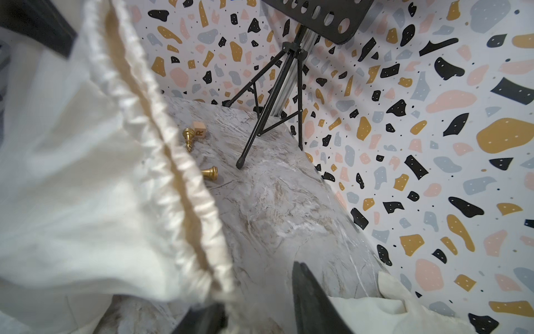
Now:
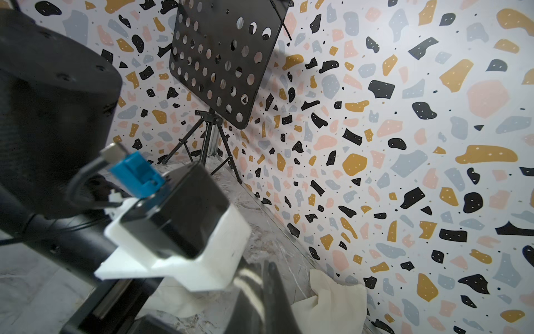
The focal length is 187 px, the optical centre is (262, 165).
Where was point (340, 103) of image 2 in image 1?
[502, 37]
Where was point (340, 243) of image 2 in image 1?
[436, 251]
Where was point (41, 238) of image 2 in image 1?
moved
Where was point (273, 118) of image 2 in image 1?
[367, 70]
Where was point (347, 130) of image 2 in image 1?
[505, 81]
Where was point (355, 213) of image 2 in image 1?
[481, 212]
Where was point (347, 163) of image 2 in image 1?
[489, 134]
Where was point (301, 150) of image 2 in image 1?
[402, 113]
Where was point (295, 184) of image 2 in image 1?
[379, 158]
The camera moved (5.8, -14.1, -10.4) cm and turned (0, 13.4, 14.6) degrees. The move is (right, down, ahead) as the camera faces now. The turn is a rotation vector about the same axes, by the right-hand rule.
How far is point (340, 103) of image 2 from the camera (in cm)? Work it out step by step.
Same point in image 1: (502, 37)
Lens distortion: small, but non-square pixels can throw off triangulation
Depth by eye ≈ 52.1 cm
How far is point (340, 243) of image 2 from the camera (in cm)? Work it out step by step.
Same point in image 1: (436, 251)
Lens distortion: small, but non-square pixels can throw off triangulation
Depth by eye ≈ 58.0 cm
